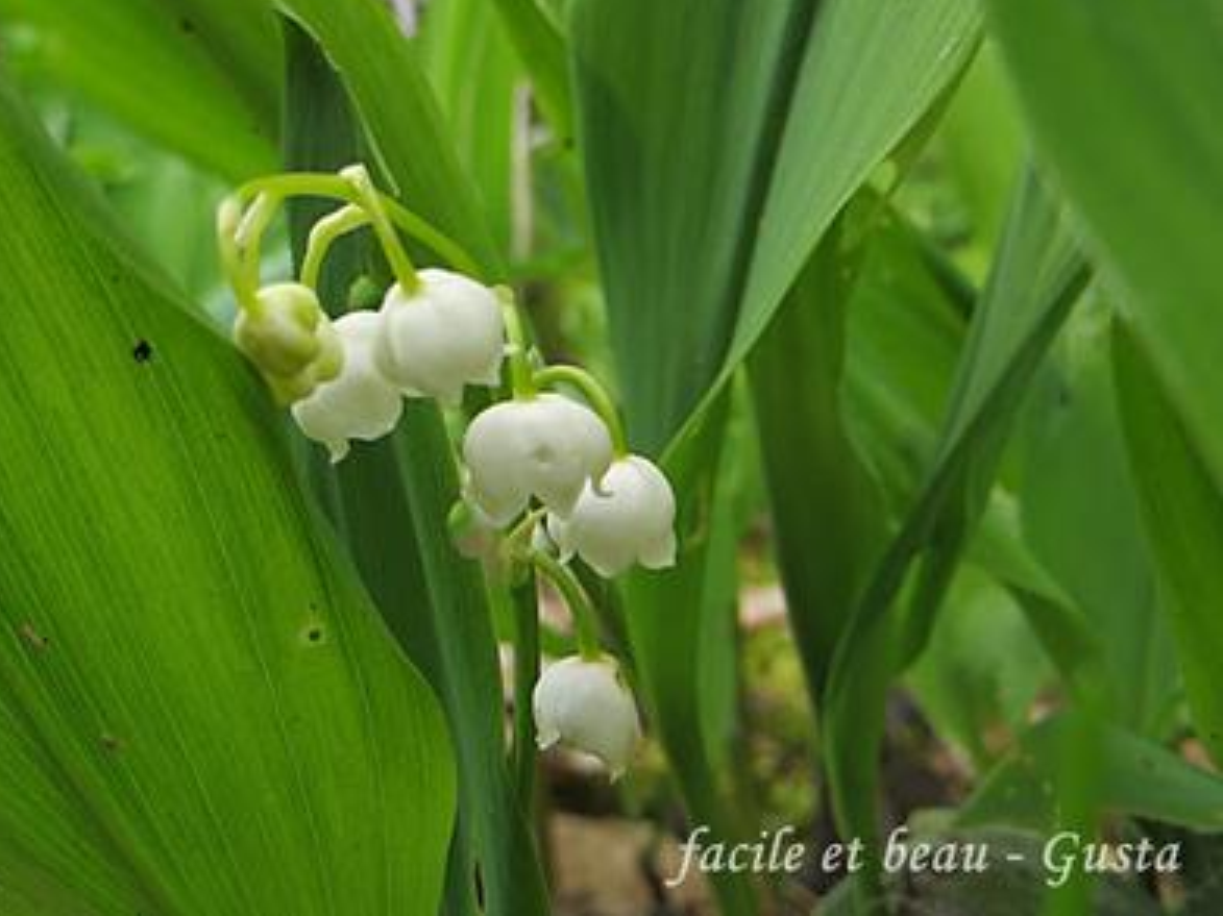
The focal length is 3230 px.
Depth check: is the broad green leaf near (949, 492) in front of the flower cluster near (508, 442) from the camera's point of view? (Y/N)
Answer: N
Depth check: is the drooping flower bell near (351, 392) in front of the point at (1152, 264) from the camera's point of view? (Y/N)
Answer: N
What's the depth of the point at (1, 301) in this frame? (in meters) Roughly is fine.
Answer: 0.18
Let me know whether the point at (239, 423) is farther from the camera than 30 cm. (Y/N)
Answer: N
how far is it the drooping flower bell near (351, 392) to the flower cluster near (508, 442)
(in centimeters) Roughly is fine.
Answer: 1
